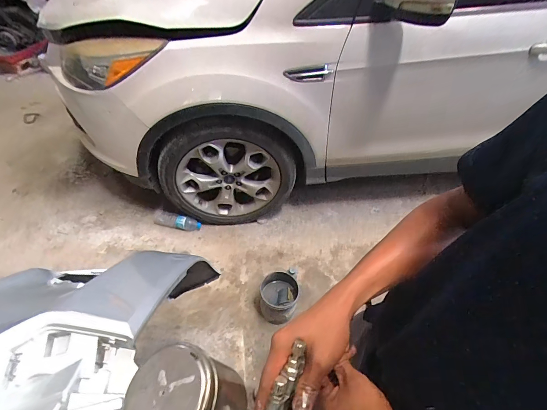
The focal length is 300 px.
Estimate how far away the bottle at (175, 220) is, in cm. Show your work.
Endpoints: (154, 216), (200, 227)
True span ≈ 27.1 cm
Span in pixels = √((200 − 154)² + (227 − 216)²) = 47 px
Distance from the camera = focal length × true span ÷ span in pixels = 300 × 27.1 ÷ 47 = 173.0 cm
